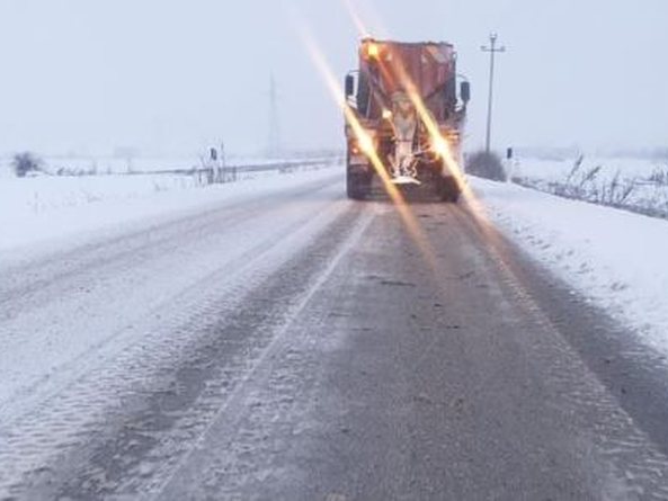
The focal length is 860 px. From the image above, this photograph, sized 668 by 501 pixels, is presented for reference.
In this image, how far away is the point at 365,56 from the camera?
69.4 ft

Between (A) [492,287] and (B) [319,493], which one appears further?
(A) [492,287]

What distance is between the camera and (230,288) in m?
8.40

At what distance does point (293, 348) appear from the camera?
609 cm

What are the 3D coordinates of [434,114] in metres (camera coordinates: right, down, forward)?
(2.44, -3.32, 20.92)

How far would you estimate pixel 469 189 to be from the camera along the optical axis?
1085 inches

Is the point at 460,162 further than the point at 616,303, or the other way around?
the point at 460,162

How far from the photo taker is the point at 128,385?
513 cm

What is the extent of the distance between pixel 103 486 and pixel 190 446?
1.81ft

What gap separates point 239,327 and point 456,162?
14.8 m

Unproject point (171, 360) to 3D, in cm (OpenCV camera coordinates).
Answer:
(-106, 72, 568)

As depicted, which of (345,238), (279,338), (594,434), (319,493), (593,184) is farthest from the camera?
(593,184)

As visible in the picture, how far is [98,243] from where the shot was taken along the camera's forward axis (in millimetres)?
12096

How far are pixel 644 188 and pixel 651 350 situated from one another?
2855cm

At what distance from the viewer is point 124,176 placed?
1709 inches

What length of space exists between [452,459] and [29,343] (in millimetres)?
3444

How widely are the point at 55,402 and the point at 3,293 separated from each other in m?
3.72

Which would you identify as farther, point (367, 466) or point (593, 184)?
point (593, 184)

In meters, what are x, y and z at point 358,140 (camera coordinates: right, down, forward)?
(0.59, -2.64, 20.62)

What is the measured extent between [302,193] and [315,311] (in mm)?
18501

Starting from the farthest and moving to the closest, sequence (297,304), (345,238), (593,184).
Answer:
(593,184)
(345,238)
(297,304)

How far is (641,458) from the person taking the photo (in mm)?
4019

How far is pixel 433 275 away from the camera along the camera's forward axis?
31.2 feet
